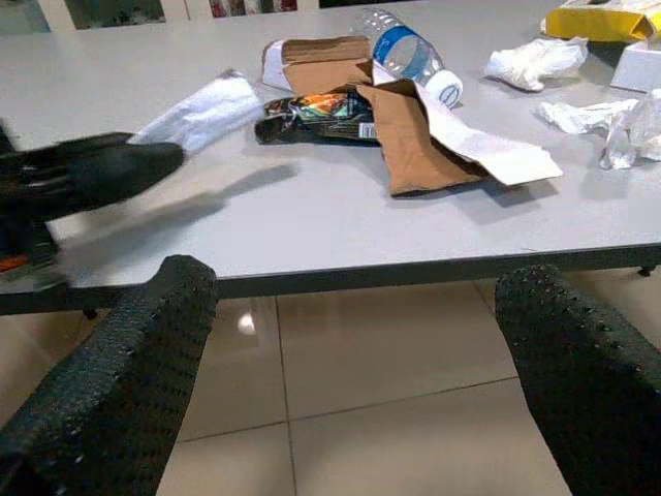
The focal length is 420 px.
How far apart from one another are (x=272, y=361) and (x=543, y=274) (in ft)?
3.083

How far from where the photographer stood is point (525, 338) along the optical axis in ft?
0.293

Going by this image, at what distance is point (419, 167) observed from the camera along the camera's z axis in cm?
28.5

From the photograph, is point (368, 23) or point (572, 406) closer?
point (572, 406)

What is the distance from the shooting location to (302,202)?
0.915ft

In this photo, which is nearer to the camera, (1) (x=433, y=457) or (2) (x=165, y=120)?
(2) (x=165, y=120)

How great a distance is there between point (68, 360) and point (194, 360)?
29 mm

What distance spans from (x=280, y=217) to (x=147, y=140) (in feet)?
0.293

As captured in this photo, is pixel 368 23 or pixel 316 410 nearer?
pixel 368 23

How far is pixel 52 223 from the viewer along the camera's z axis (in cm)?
27.5

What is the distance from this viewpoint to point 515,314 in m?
0.094

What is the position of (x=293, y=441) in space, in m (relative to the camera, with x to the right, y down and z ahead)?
(-0.072, 0.398, 0.838)

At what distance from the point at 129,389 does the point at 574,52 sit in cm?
45.7

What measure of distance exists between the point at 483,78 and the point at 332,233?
27.7cm

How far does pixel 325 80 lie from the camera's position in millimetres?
361

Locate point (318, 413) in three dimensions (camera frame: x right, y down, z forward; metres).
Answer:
(-0.023, 0.356, 0.875)

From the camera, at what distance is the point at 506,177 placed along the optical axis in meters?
0.255

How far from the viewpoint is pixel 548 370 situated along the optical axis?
0.080m

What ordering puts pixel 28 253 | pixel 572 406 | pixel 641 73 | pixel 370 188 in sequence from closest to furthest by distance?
1. pixel 572 406
2. pixel 28 253
3. pixel 370 188
4. pixel 641 73

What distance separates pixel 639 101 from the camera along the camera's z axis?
28.8 cm

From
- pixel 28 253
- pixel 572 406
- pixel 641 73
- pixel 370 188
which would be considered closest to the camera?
pixel 572 406

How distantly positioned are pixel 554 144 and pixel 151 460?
337 mm

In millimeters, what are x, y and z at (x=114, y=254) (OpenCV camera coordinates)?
(-130, 6, 250)
